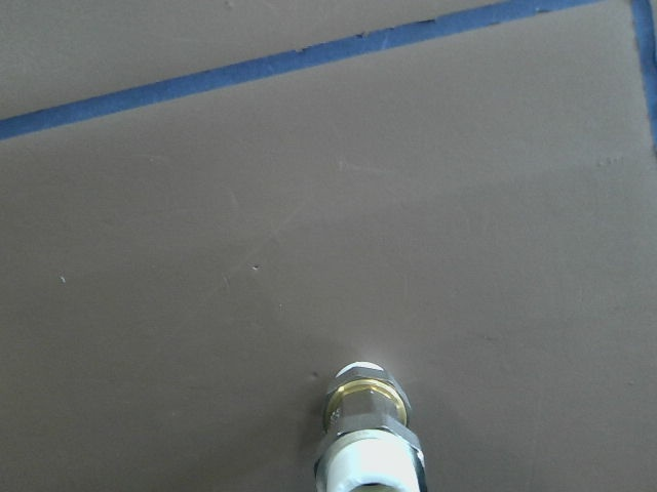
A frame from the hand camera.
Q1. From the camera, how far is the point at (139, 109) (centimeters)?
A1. Close to 24.0 centimeters.

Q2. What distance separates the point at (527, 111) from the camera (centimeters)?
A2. Roughly 23.6 centimeters.

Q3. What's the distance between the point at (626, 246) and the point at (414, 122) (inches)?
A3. My estimate is 4.9 inches.

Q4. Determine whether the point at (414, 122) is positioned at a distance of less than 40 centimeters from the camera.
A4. yes

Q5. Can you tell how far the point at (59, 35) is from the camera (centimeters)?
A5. I'd say 23.8 centimeters.

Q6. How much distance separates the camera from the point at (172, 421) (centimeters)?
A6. Depth: 25.6 centimeters.

